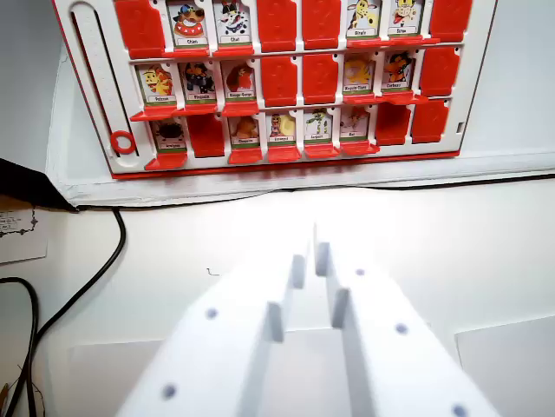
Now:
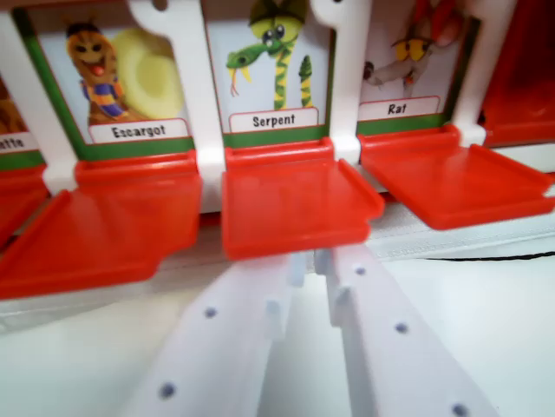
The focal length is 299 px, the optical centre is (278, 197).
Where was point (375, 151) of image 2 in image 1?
[344, 145]
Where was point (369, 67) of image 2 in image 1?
[342, 123]
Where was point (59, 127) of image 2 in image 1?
[266, 136]
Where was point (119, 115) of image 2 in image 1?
[277, 134]
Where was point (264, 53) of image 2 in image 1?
[315, 120]
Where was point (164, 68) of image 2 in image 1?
[291, 123]
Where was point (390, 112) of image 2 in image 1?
[350, 135]
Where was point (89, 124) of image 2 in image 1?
[269, 136]
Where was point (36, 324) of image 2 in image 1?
[239, 198]
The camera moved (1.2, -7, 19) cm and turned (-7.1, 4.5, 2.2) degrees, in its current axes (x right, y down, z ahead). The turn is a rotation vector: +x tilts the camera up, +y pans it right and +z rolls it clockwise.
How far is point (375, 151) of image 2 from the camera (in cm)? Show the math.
In image 1: (344, 145)
Lens distortion: small
Without the rotation = (344, 145) rotated by (7.1, -4.5, -2.2) degrees = (319, 105)
Disparity in x = 319 − 375 = -56 px
Pixels from centre = 319 − 278 = 41 px
Depth = (focal length × move right − pixels from centre × move ahead) / disparity = (299 × 1.2 − 41 × 19) / (-56) = (358.8 − 779) / (-56) = -420.2 / (-56) = 7.5 cm
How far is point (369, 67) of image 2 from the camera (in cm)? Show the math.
In image 1: (342, 123)
Lens distortion: small
Without the rotation = (342, 123) rotated by (7.1, -4.5, -2.2) degrees = (316, 81)
Disparity in x = 316 − 369 = -53 px
Pixels from centre = 316 − 278 = 38 px
Depth = (focal length × move right − pixels from centre × move ahead) / disparity = (299 × 1.2 − 38 × 19) / (-53) = (358.8 − 722) / (-53) = -363.2 / (-53) = 6.9 cm
